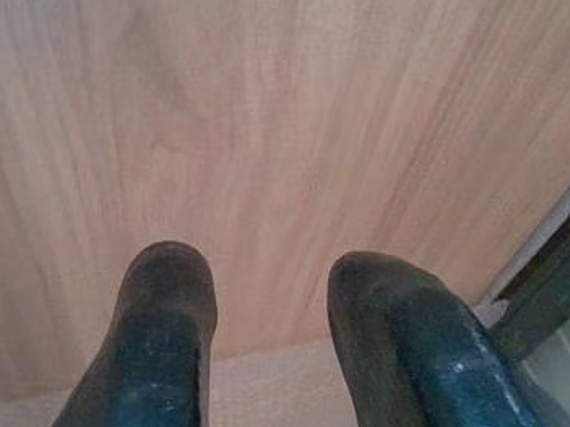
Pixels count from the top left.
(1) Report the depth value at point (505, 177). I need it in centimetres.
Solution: 38.2
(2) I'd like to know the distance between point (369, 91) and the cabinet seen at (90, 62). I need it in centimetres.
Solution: 12.2
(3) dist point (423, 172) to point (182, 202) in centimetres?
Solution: 13.0
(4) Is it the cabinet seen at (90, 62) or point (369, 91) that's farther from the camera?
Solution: point (369, 91)
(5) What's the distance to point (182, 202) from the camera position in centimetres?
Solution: 30.4
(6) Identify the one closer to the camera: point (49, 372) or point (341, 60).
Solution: point (341, 60)
